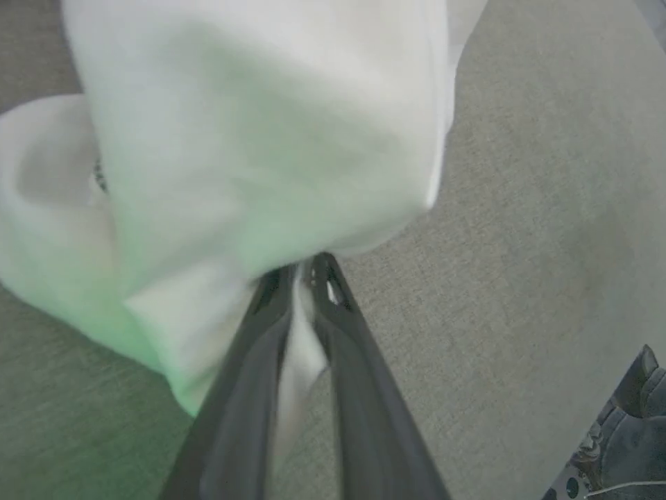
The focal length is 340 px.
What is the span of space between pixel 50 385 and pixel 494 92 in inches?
9.56

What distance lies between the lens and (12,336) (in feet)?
0.252

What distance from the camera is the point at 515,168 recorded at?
0.651 ft

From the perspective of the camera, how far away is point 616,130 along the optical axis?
0.910ft

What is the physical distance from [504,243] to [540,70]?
14.0 centimetres

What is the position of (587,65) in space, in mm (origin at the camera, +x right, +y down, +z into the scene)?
(199, -144, 280)

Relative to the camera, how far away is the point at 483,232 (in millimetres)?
176

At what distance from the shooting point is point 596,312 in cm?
21.5

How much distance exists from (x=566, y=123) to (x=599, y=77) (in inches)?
3.68

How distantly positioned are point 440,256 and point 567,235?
103mm

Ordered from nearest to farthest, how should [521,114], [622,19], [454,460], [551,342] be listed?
[454,460]
[551,342]
[521,114]
[622,19]

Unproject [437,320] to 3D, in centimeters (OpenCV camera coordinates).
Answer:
(4.3, 2.9, 15.2)

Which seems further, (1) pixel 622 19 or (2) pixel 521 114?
(1) pixel 622 19

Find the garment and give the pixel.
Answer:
[263, 139]

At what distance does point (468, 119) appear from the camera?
0.190 metres

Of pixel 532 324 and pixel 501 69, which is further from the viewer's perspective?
pixel 501 69

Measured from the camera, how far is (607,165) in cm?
25.7

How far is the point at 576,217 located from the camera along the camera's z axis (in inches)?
8.71
